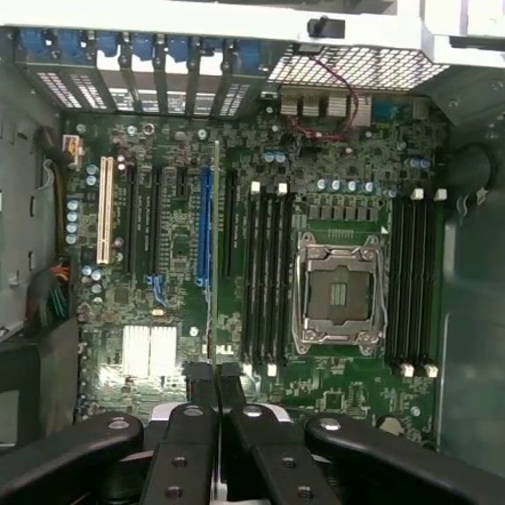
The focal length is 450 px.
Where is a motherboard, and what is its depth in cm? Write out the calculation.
Location: (226, 241)
Edge pixels: (71, 255), (433, 270)
Apparent size = sqrt((433 - 71)^2 + (270 - 255)^2) = 362 px
Physical size ≈ 30.4 cm
Depth = focal length * physical size / apparent size = 450 * 30.4 / 362 = 37.8 cm
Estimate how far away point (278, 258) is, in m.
0.379
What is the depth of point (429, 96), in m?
0.352
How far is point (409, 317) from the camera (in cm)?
38.4
